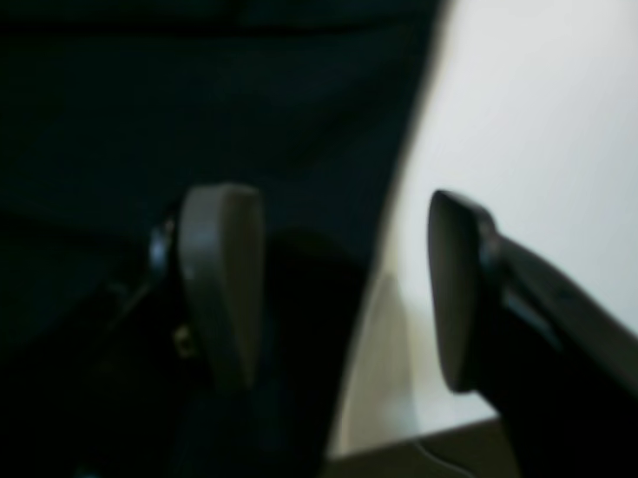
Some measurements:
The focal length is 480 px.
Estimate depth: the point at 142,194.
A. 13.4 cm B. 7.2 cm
A.
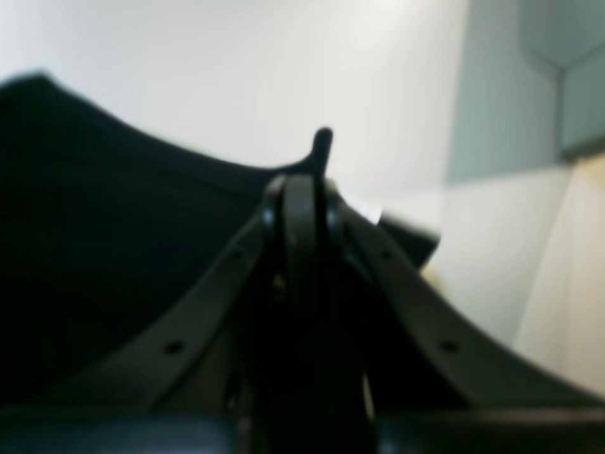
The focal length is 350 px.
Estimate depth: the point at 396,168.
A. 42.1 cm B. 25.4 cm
B.
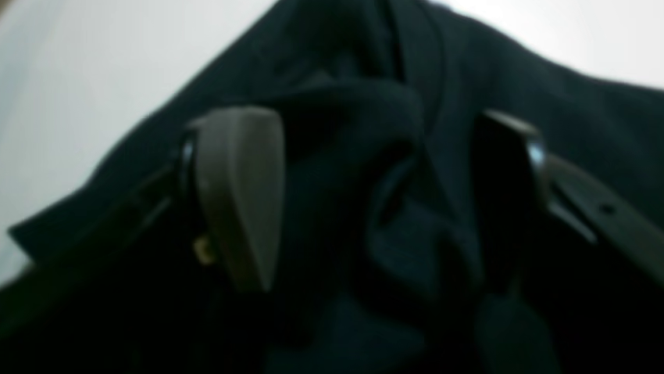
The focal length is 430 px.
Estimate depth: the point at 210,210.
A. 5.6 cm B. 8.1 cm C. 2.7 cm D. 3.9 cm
B.
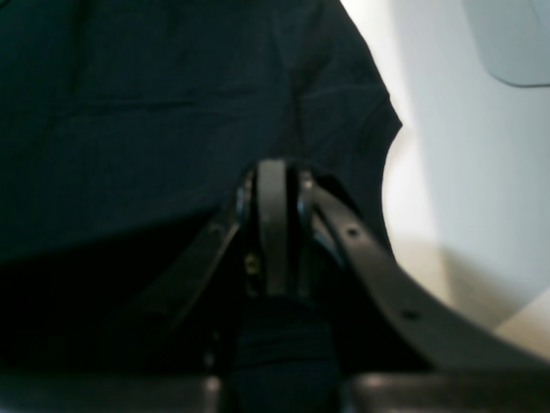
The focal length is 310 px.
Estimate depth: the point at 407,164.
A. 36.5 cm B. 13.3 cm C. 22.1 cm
C.
